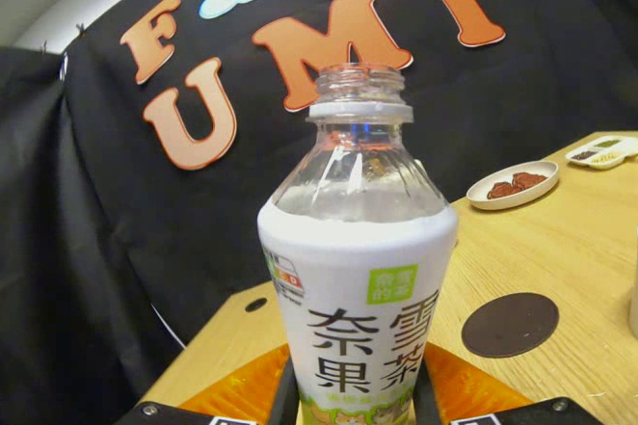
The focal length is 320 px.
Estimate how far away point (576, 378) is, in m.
0.153
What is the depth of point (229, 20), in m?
0.663
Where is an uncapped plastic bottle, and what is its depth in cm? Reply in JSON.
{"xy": [357, 287], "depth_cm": 7.4}
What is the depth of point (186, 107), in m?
0.716
